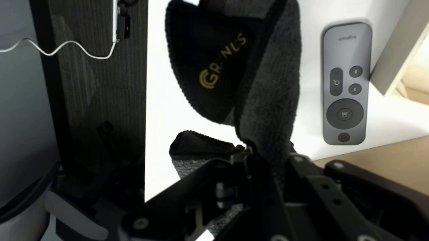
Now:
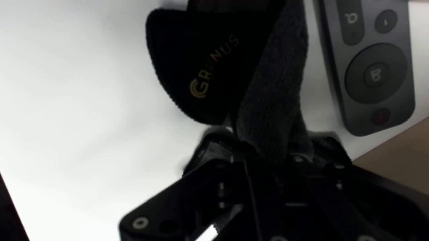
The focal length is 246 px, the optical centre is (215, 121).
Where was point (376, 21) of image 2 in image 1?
[350, 87]
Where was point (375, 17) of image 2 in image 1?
[349, 85]
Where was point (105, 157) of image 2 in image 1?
[194, 113]
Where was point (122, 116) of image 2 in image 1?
hidden
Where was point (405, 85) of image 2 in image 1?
[361, 125]
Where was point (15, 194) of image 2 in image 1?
[147, 117]
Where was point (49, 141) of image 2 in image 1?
[172, 97]
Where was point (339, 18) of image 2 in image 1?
[329, 80]
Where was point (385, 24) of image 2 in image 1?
[354, 90]
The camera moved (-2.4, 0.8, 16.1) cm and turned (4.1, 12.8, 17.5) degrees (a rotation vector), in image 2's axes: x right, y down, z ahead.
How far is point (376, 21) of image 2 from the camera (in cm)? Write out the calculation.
Same point in image 1: (350, 87)
Lens distortion: small
Without the rotation = (350, 87) rotated by (-4.1, -12.8, -17.5) degrees = (273, 79)
Disparity in x = 273 - 376 = -103 px
Pixels from centre = 273 - 215 = 58 px
Depth = (focal length * move right - pixels from centre * move ahead) / disparity = (246 * (-2.4) - 58 * 16.1) / (-103) = (-590.4 - 933.8) / (-103) = -1524.2 / (-103) = 14.8 cm
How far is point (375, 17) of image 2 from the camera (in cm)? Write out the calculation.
Same point in image 1: (349, 85)
Lens distortion: small
Without the rotation = (349, 85) rotated by (-4.1, -12.8, -17.5) degrees = (272, 78)
Disparity in x = 272 - 375 = -103 px
Pixels from centre = 272 - 215 = 57 px
Depth = (focal length * move right - pixels from centre * move ahead) / disparity = (246 * (-2.4) - 57 * 16.1) / (-103) = (-590.4 - 917.7) / (-103) = -1508.1 / (-103) = 14.6 cm
